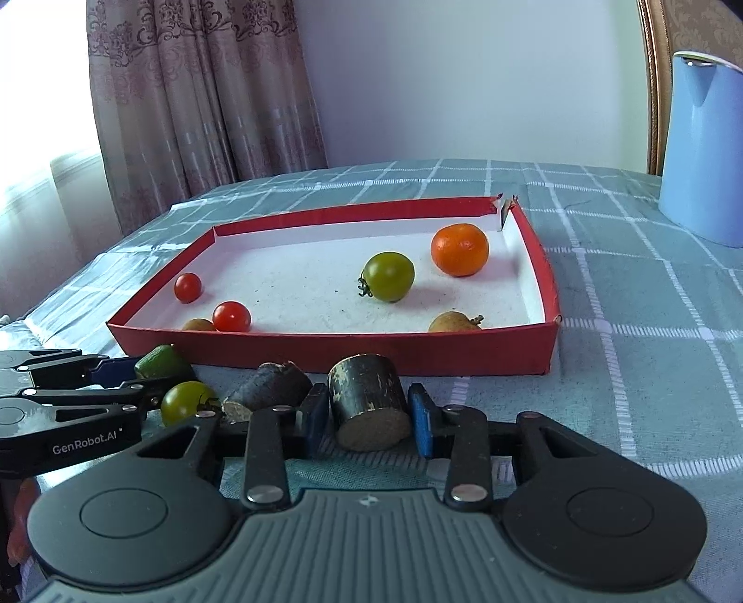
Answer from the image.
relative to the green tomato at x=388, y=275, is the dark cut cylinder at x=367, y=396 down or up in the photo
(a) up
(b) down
b
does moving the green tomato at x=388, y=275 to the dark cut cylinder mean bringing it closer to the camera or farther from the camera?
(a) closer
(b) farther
a
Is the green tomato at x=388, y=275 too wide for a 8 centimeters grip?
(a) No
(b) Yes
a
